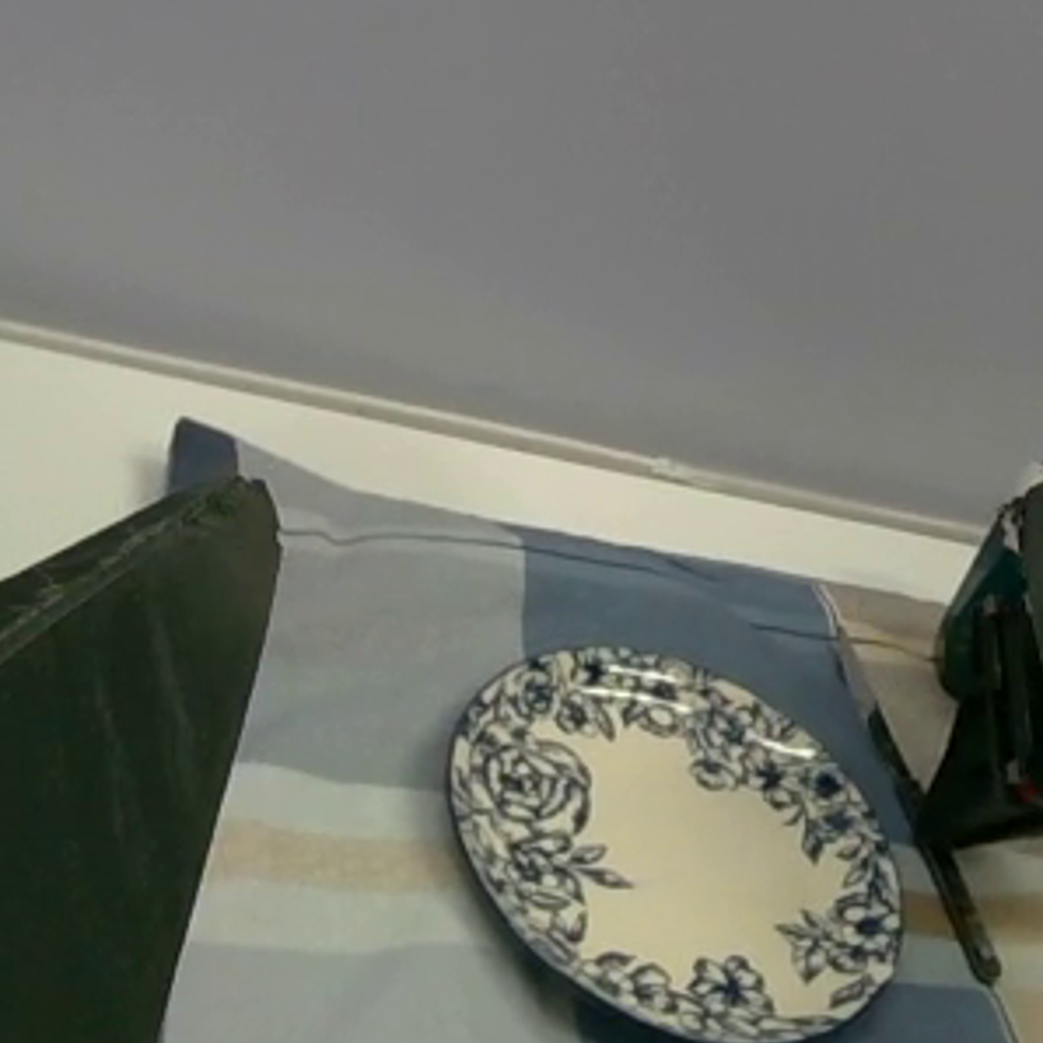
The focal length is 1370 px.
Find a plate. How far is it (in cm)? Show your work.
Location: (680, 845)
Edges: (471, 701), (878, 991)
Span in pixels = sqrt((878 - 471)^2 + (991 - 701)^2) = 500 px
Physical span ≈ 21.6 cm
Depth = focal length * physical span / span in pixels = 1370 * 21.6 / 500 = 59.2 cm
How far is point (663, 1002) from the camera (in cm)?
53.0
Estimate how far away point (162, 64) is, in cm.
70.2
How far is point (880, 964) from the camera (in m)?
0.59
